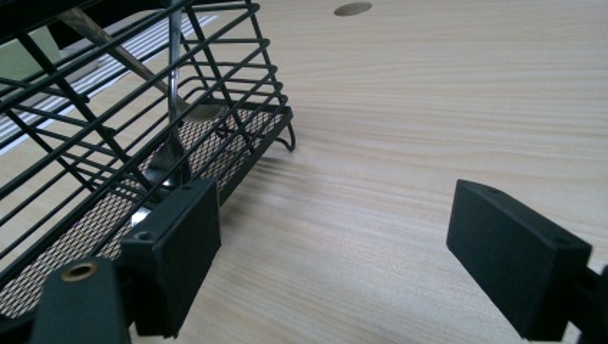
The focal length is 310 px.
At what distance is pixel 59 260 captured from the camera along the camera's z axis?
189 mm

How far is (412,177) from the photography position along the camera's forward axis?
7.05 inches

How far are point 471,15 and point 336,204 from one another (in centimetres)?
26.3

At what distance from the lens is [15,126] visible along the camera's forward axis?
0.357m

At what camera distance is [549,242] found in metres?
0.061

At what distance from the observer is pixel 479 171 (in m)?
0.172

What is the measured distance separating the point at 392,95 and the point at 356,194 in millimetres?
102

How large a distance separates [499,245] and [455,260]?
7.2 cm

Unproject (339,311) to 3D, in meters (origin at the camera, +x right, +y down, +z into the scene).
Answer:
(0.016, 0.061, 0.135)

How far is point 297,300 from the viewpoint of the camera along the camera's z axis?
0.143 metres

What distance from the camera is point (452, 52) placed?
264 millimetres

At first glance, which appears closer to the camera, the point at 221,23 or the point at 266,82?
the point at 266,82

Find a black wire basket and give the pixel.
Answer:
(108, 129)

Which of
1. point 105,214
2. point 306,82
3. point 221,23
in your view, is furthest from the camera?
point 221,23

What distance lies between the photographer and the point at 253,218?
0.600 feet

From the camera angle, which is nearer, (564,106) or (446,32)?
(564,106)

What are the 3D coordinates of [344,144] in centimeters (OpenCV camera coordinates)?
(2.9, -2.0, 21.2)

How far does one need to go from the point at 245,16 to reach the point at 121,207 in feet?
0.503
